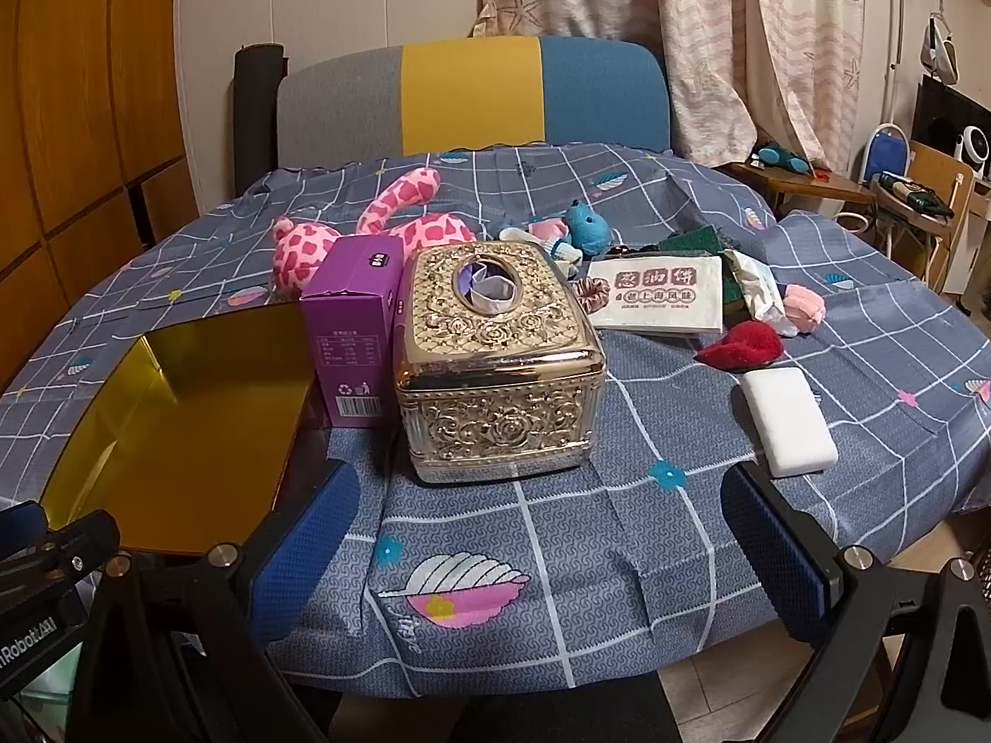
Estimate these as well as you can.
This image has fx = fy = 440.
Toward the white printed packet near <657, 300>, does the striped chair near <473, 98> need to move up or down in the image? down
Would you say the blue plush near <587, 227> is farther from the viewer than the white sponge block near <791, 421>, or closer to the viewer? farther
Quick one: is the ornate gold tissue box near <497, 363> closer to the lens than the striped chair near <473, 98>, or farther? closer
Someone wants to drag the striped chair near <473, 98> to the white sponge block near <791, 421>. Do they drag it right or left in the picture? right
Does the ornate gold tissue box near <497, 363> come in narrower than 8in? yes
Is the purple carton near <356, 328> to the left or right of the blue plush near <587, 227> in the image? left
In the image, going from the ornate gold tissue box near <497, 363> to the striped chair near <473, 98>, is the direction up or down? up
